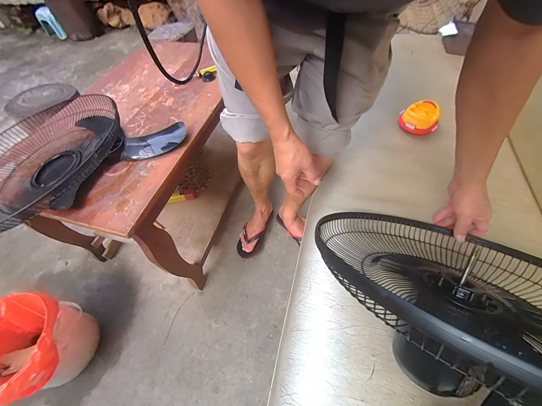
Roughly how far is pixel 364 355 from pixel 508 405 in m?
0.182

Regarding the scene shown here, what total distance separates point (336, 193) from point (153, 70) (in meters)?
0.853

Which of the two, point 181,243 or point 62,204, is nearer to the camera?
point 62,204

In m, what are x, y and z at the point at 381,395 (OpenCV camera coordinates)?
(0.182, 0.317, 0.378)

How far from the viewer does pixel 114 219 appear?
0.496 meters

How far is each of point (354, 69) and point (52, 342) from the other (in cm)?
101.1

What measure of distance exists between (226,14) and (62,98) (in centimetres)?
126.2

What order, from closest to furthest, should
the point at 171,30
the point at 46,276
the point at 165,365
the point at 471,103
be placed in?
the point at 471,103
the point at 165,365
the point at 46,276
the point at 171,30

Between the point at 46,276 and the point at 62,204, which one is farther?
the point at 46,276

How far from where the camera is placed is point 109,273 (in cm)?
95.7

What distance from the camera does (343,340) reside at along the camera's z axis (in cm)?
42.3

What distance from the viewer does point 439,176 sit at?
2.056 ft

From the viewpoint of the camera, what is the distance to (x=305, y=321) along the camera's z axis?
46.5cm

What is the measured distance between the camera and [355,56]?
1.343 ft

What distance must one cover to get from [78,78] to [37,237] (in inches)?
64.92

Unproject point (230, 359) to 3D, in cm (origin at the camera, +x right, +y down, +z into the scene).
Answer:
(-13.3, 51.9, 75.8)

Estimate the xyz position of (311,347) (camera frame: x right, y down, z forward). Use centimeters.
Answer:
(7.7, 27.3, 43.2)

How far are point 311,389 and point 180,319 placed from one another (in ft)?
1.983

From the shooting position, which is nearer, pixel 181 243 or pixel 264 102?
pixel 264 102

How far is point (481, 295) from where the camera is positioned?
1.035ft

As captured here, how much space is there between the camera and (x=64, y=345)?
675 mm

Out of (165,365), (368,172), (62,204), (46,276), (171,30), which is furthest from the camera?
(171,30)

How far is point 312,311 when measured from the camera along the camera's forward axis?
0.470m
